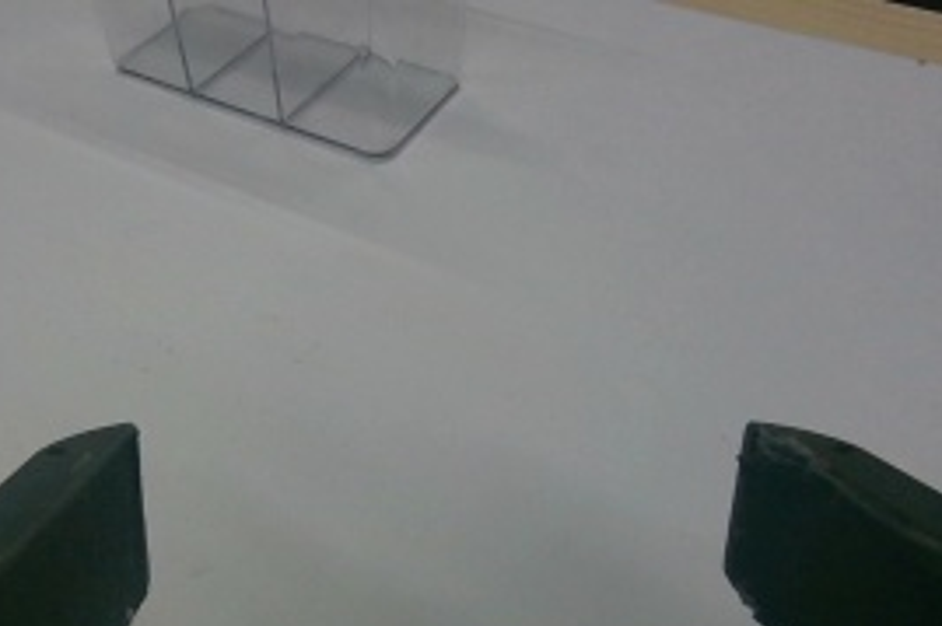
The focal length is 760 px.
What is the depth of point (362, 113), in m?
0.269
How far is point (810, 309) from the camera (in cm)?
21.3
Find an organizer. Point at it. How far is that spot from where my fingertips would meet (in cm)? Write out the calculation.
Where the fingertips would meet: pixel (426, 463), depth: about 11.2 cm
Organizer: pixel (337, 68), depth: about 28.3 cm
Ahead = object depth - fingertip depth = 28.3 - 11.2 = 17.1 cm
Right of the fingertips: about -1.9 cm
Down from the fingertips: about -13.7 cm
Distance = sqrt(ahead^2 + right^2 + down^2) = sqrt(17.1^2 + (-1.9)^2 + (-13.7)^2) = 22.0 cm
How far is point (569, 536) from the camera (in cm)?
17.5
